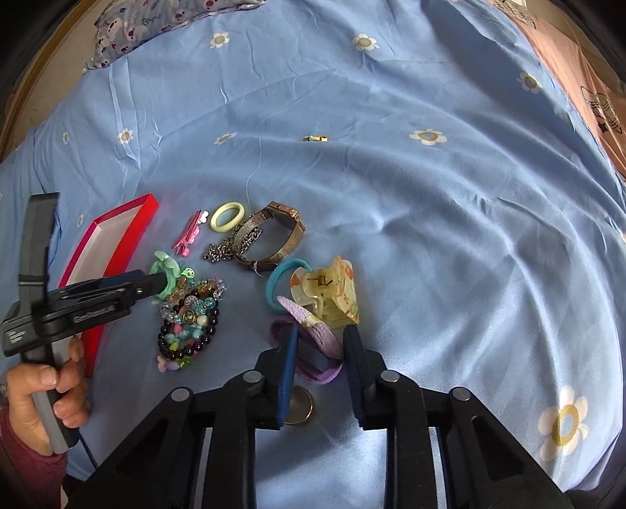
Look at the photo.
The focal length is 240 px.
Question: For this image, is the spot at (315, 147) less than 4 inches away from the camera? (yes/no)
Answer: no

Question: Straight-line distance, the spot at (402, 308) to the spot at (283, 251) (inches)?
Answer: 3.7 inches

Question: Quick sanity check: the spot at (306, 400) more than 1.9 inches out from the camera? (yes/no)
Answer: yes

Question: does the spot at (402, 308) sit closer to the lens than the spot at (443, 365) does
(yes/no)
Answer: no

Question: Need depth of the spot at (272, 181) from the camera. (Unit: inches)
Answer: 9.3 inches

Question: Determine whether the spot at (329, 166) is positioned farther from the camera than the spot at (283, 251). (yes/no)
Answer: yes

